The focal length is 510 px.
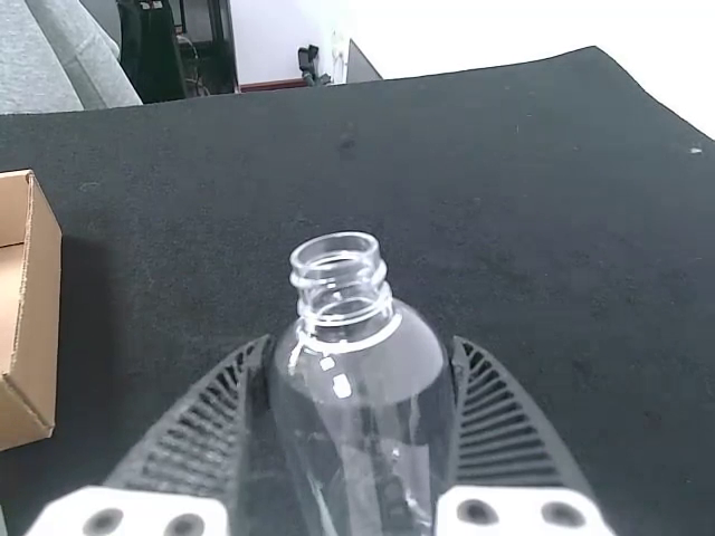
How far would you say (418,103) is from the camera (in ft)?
1.442

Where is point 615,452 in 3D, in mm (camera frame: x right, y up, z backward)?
(124, -90, -239)

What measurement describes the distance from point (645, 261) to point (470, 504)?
297 mm

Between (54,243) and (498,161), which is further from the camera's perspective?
(498,161)

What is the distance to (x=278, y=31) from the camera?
1.694 meters

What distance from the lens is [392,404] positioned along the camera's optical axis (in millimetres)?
105

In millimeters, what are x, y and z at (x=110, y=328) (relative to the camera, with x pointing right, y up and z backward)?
(-134, -37, -281)

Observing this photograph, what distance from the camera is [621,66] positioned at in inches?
19.07

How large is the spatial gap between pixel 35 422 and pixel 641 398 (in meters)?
0.290

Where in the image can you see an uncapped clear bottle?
[334,268]

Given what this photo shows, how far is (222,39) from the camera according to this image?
5.666 feet

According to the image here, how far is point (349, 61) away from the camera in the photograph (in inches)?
52.82

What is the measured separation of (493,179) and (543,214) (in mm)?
46

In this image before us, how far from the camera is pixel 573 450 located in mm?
239

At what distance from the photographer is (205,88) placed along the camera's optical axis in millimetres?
1787

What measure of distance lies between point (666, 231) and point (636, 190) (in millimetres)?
42

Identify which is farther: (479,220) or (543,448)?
(479,220)

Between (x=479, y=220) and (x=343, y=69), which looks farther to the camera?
(x=343, y=69)
